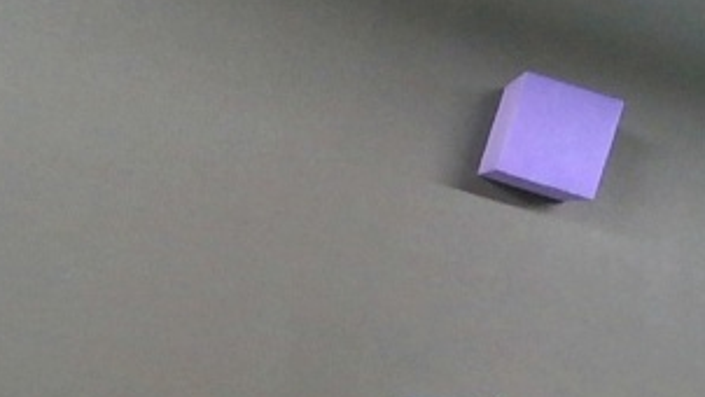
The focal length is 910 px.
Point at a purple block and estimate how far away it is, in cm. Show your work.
Pixel: (549, 143)
Endpoints: (496, 121), (607, 156)
Size in the image = √((607 − 496)² + (156 − 121)²) = 116 px
Physical size ≈ 6.8 cm
Distance = focal length × physical size ÷ size in the image = 910 × 6.8 ÷ 116 = 53.3 cm
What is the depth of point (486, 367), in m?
0.603
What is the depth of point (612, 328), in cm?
59.9
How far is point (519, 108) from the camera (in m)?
0.531
